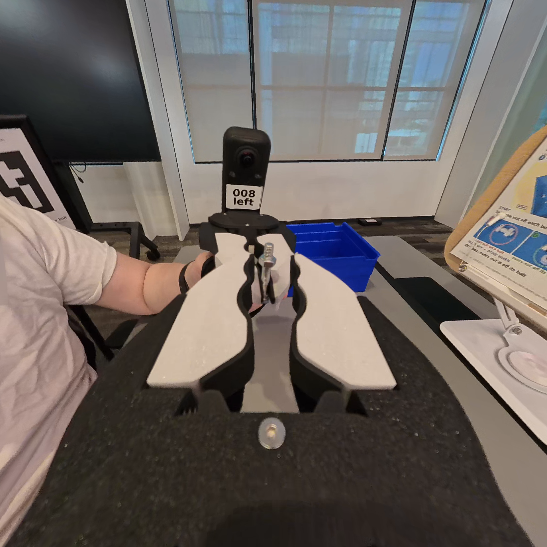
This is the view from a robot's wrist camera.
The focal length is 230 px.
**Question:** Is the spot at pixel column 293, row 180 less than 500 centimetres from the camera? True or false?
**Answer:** True

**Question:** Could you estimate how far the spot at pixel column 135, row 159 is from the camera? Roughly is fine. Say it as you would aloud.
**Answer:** One hundred forty centimetres

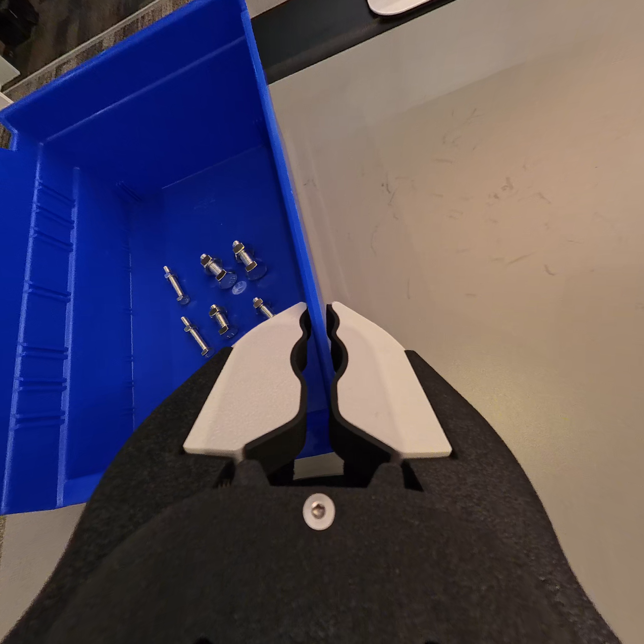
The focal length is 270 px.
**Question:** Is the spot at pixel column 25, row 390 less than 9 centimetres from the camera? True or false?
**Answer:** False

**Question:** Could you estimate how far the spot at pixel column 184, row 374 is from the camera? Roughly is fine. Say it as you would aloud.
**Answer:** Twenty-three centimetres

